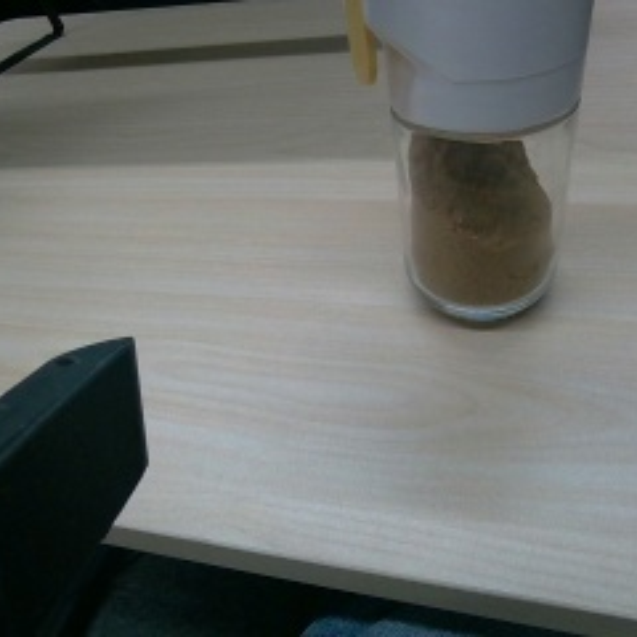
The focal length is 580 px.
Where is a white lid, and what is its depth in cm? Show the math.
Pixel: (484, 59)
Edge pixels: (388, 66), (582, 66)
Size in pixels = 582 − 388 = 194 px
Actual size ≈ 5.3 cm
Distance from the camera = focal length × actual size ÷ size in pixels = 580 × 5.3 ÷ 194 = 15.8 cm
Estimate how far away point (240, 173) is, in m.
0.326
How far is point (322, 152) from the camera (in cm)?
33.1
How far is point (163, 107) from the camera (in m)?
0.418
